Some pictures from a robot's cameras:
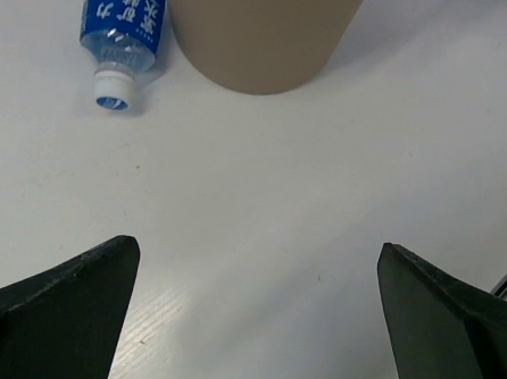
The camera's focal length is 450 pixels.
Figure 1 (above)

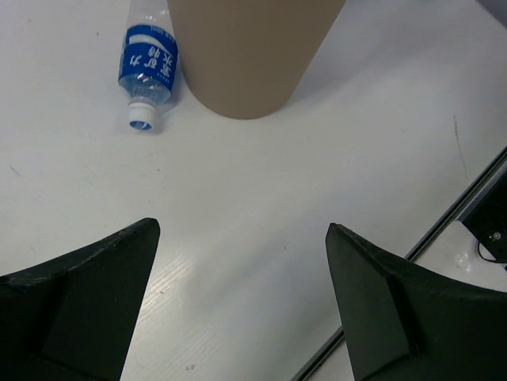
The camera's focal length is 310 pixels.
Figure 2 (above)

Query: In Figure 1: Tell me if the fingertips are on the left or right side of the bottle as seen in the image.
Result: Right
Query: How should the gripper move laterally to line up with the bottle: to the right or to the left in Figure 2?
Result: Left
